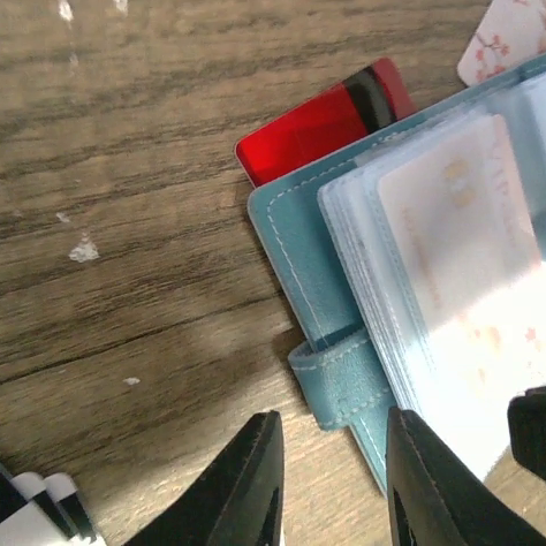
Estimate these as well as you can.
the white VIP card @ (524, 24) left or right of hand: right
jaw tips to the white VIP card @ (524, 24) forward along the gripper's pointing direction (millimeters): 98
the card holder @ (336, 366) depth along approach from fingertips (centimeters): 2
